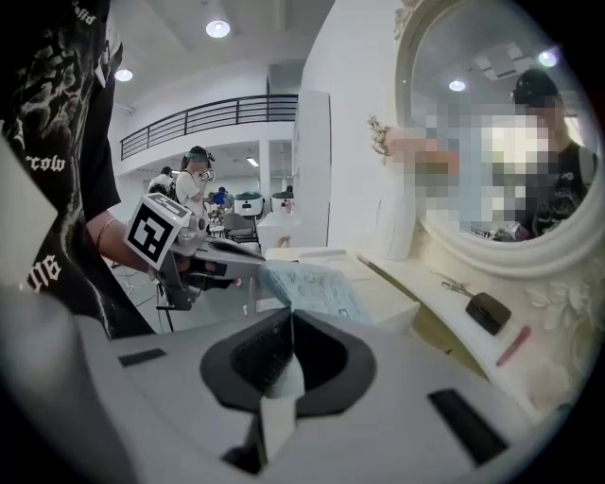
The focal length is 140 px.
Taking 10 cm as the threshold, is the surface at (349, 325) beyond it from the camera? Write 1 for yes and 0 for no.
0
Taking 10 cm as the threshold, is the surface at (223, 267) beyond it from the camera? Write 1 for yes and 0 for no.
1
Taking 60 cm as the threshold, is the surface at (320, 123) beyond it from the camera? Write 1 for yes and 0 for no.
1
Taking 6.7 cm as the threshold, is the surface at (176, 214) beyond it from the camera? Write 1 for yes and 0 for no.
1
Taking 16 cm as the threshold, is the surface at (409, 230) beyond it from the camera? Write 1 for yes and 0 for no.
1
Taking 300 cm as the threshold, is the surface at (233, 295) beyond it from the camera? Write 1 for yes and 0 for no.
0
